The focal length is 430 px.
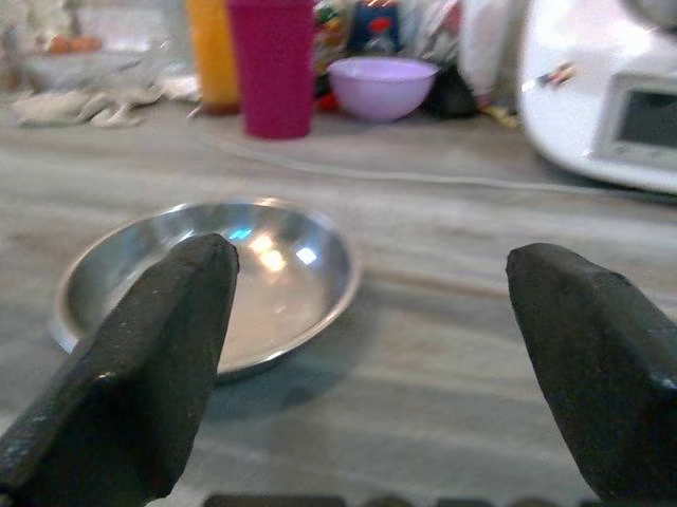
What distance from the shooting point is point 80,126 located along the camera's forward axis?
545 mm

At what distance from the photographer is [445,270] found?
28.7 centimetres

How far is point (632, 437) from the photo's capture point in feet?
0.200

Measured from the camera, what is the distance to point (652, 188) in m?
0.371

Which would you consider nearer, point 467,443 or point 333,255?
point 467,443

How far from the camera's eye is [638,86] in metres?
0.386

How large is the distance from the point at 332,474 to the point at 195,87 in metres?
0.682

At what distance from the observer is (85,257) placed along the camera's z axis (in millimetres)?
240

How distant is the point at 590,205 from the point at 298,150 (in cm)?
29.6

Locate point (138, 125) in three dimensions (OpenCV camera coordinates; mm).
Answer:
(-261, -158, 554)

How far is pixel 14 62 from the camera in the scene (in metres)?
0.616

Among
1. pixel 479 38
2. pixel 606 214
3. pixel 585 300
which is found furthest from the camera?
pixel 479 38

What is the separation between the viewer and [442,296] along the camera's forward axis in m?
0.264

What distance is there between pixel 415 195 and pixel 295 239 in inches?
6.05

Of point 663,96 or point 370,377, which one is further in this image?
point 663,96

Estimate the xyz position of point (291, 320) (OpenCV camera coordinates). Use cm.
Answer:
(-2.6, 4.0, 23.1)

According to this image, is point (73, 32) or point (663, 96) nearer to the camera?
point (663, 96)

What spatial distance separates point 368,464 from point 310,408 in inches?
1.43

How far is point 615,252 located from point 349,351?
22.1cm

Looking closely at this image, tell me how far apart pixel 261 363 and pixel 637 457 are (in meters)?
0.146

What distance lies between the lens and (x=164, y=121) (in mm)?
565

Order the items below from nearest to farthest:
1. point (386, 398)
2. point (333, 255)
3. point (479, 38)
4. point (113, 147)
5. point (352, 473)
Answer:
point (352, 473)
point (386, 398)
point (333, 255)
point (113, 147)
point (479, 38)

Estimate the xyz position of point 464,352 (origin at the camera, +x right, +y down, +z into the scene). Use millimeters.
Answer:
(67, 56, 225)
